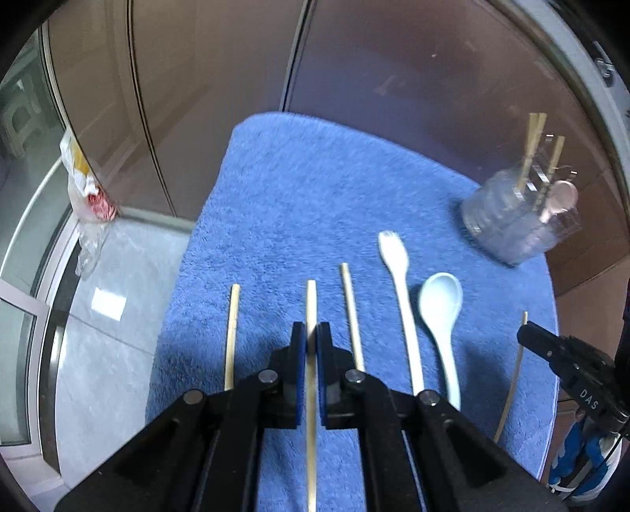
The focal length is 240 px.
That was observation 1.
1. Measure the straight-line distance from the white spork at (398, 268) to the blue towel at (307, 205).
4.1 inches
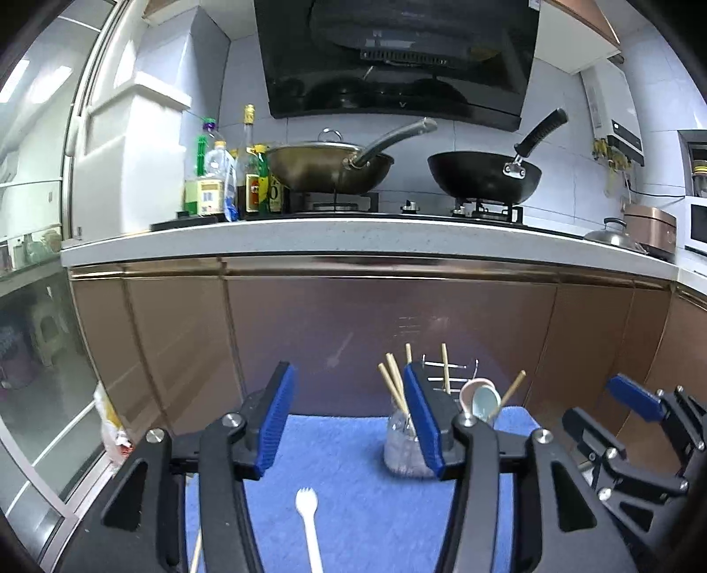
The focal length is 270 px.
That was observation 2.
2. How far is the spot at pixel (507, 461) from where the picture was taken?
2.5 inches
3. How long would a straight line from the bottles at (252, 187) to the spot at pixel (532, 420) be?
33.8 inches
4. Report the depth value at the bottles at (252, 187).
26.0 inches
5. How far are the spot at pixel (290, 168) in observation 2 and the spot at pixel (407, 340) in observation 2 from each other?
17.5 inches
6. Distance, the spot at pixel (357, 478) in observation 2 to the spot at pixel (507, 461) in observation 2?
13.5 inches
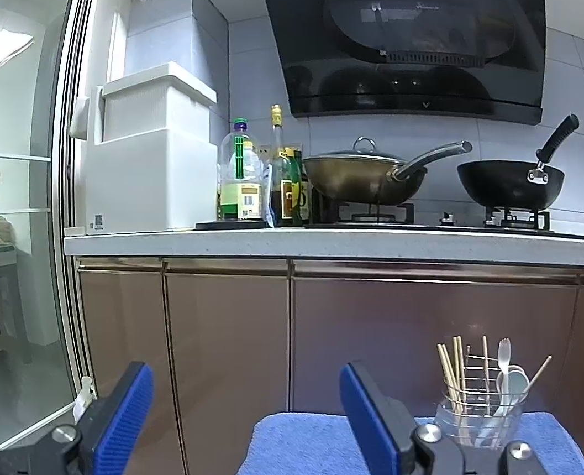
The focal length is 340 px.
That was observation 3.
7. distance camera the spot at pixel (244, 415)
24.3 inches
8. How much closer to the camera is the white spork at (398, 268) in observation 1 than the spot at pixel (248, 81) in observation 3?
37.5 inches
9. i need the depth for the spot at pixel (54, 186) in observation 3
33.0 inches
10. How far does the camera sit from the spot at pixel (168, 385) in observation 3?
25.8 inches
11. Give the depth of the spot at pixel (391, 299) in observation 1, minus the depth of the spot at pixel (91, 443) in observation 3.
5.6 inches
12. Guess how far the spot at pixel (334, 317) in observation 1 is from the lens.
7.3 inches
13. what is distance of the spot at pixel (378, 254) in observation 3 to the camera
21.3 inches
